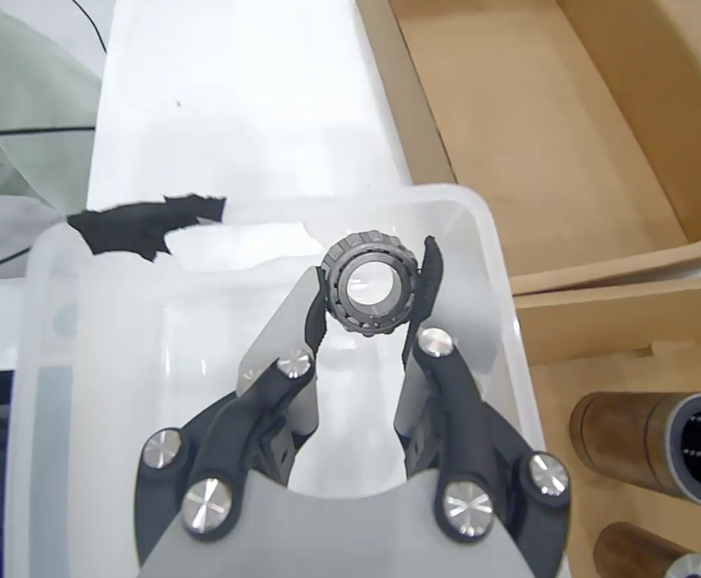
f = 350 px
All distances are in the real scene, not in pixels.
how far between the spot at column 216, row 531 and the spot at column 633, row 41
39.7 cm
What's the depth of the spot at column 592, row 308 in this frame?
17.1 cm
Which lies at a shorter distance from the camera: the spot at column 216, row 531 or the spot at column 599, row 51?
The spot at column 216, row 531
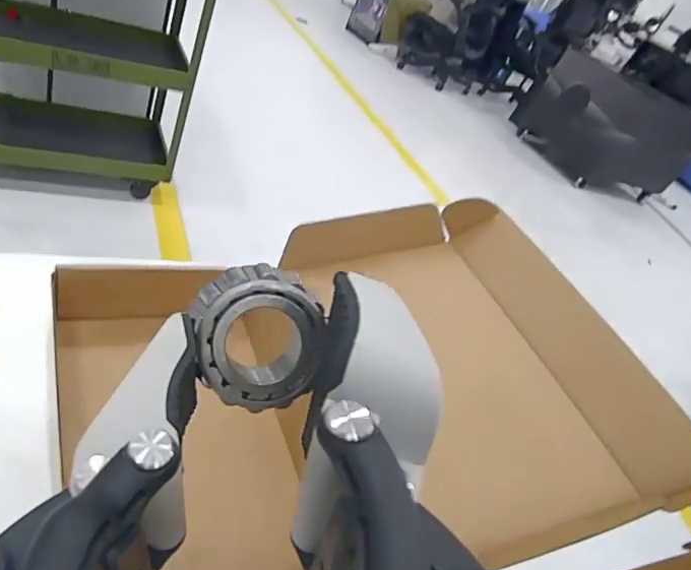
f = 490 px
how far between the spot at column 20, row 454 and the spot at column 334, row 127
236.8 cm
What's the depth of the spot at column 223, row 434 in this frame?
41.7 cm
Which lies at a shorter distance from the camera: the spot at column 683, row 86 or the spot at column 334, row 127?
The spot at column 334, row 127
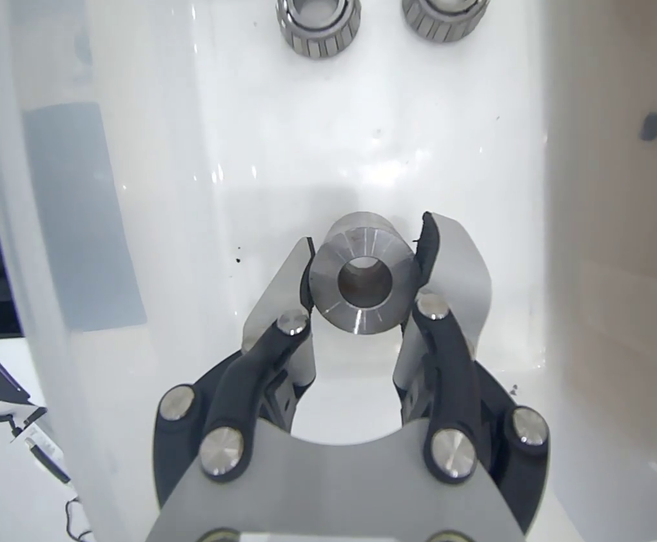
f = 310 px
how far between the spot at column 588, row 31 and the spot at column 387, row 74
8.5 cm
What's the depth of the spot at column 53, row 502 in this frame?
86.7 cm
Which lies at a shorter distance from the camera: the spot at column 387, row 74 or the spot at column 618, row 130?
The spot at column 618, row 130
